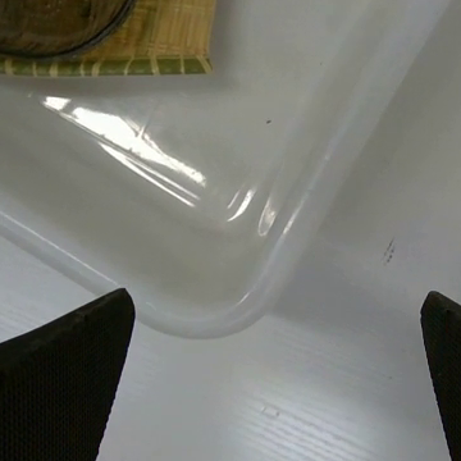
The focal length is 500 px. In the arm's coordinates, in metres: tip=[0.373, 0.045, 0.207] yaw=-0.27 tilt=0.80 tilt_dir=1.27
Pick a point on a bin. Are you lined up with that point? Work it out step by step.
Bin: pixel (246, 279)
Spot straight below the gripper: (277, 271)
Error right in the image ≈ -0.013 m
Error up in the image ≈ -0.004 m
Image right, in the arm's axes = (cos(yaw), sin(yaw)) = (cos(-0.27), sin(-0.27)) = (0.964, -0.267)
Image up, in the arm's axes = (-sin(yaw), cos(yaw)) = (0.267, 0.964)
Move = error right · image right + error up · image up = -0.013 · (0.964, -0.267) + (-0.004) · (0.267, 0.964) = (-0.014, 0.000) m
Target = tip + move = (0.373, 0.045) + (-0.014, 0.000) = (0.359, 0.045) m
Length of the move = √((-0.014)² + 0.000²) = 0.014 m
Lined up (within 0.02 m)? 0.014 < 0.02, so yes
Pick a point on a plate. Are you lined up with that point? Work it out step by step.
Plate: pixel (182, 10)
Spot straight below the gripper: (277, 271)
Error right in the image ≈ -0.058 m
Error up in the image ≈ 0.143 m
Image right, in the arm's axes = (cos(yaw), sin(yaw)) = (cos(-0.27), sin(-0.27)) = (0.964, -0.267)
Image up, in the arm's axes = (-sin(yaw), cos(yaw)) = (0.267, 0.964)
Move = error right · image right + error up · image up = -0.058 · (0.964, -0.267) + 0.143 · (0.267, 0.964) = (-0.018, 0.153) m
Target = tip + move = (0.373, 0.045) + (-0.018, 0.153) = (0.355, 0.198) m
Length of the move = √((-0.018)² + 0.153²) = 0.154 m
Lined up (within 0.02 m)? 0.154 ≥ 0.02, so no
